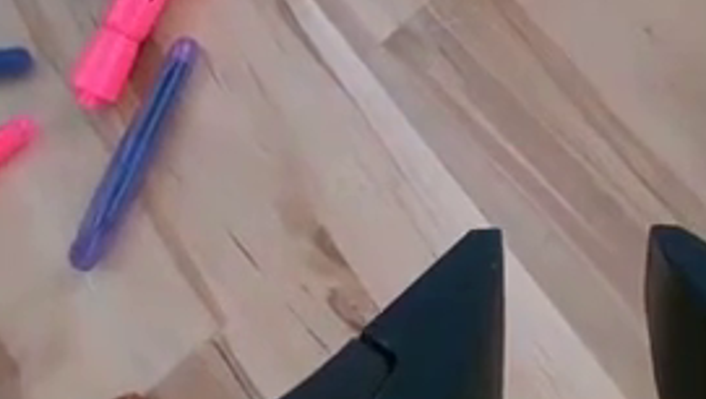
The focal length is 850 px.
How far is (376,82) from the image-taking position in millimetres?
292

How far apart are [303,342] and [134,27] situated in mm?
134

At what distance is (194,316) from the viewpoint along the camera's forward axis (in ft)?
0.993

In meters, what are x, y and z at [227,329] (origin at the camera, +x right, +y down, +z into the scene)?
(-0.040, 0.042, 0.296)

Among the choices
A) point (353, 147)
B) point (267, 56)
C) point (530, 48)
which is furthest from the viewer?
point (267, 56)

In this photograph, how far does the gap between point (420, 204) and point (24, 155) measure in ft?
0.540

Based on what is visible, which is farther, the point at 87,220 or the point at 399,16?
the point at 87,220

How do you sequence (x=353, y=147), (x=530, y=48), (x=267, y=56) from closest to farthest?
(x=530, y=48), (x=353, y=147), (x=267, y=56)

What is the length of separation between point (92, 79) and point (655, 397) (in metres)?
0.224

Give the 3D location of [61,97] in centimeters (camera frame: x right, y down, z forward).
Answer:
(-11.1, -4.0, 34.8)

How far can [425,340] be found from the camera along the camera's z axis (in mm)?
74

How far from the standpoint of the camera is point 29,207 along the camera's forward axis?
0.343 meters

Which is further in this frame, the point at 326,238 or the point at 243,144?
the point at 243,144

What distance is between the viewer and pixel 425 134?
0.280 m

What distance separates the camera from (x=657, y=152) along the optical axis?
0.246 meters

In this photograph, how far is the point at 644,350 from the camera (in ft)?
0.780

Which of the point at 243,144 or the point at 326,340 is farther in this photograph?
the point at 243,144

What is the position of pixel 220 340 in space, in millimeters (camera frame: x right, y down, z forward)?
(-42, 46, 297)

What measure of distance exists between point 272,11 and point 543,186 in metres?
0.124

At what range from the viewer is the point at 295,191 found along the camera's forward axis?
0.296 meters

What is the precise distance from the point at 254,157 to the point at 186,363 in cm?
7.2

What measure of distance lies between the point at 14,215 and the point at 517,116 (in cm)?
19.6

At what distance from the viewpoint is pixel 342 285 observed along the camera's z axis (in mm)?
282
